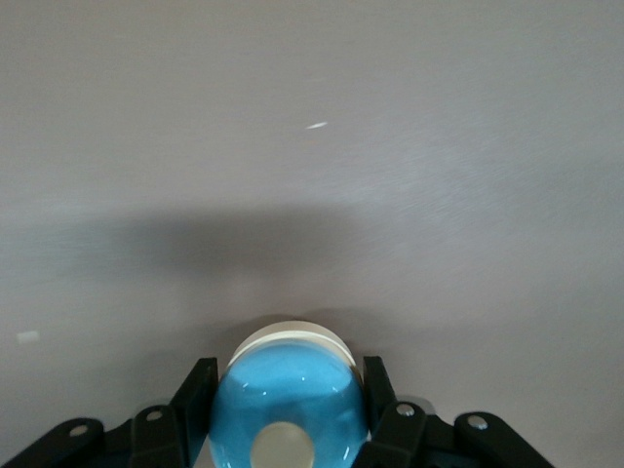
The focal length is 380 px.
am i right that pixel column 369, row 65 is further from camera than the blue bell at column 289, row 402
yes
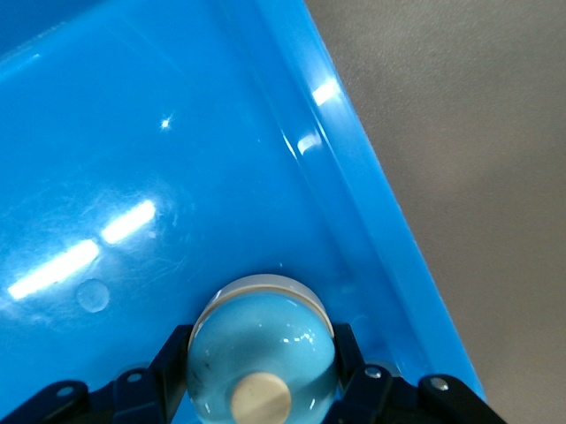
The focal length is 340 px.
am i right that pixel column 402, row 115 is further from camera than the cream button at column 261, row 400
yes
